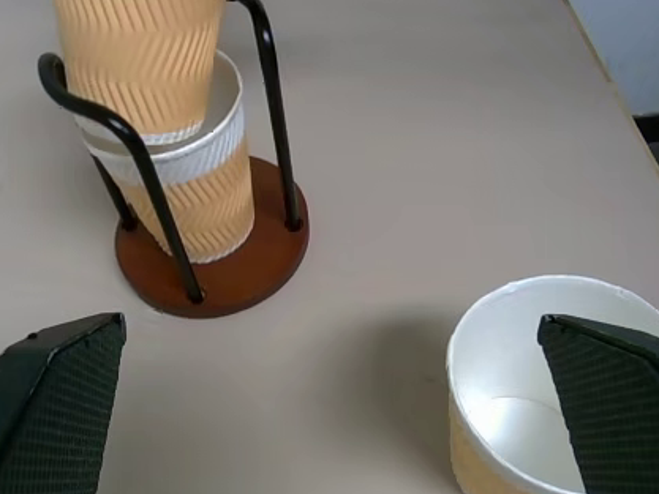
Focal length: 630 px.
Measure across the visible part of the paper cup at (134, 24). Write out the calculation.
True size ≈ 5.7 cm
Endpoints: (59, 24), (218, 24)
Size in the image = 218 − 59 = 159 px
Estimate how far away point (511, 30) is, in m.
0.396
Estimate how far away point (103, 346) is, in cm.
9.5
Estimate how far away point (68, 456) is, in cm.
7.9
